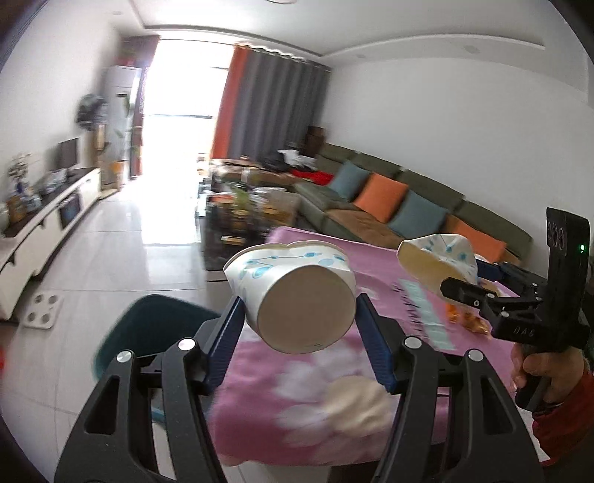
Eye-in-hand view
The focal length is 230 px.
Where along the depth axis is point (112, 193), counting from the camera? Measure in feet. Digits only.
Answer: 7.1
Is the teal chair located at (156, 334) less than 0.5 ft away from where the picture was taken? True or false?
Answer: false
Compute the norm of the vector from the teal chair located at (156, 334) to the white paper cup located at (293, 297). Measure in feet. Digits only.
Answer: 1.2
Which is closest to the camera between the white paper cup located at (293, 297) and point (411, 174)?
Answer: white paper cup located at (293, 297)
